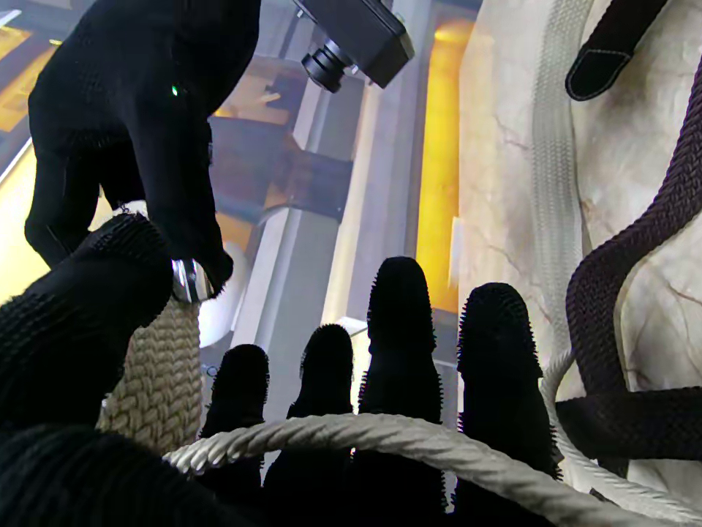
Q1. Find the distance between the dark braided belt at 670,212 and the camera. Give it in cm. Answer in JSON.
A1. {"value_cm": 21.5}

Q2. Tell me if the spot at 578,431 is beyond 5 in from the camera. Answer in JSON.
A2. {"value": true}

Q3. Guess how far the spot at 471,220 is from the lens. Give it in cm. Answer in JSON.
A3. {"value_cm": 58.1}

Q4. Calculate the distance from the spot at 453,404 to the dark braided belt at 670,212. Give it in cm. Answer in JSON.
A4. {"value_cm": 34.4}

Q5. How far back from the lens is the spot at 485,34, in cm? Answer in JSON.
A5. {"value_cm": 67.2}

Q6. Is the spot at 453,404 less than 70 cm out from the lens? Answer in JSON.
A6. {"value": true}

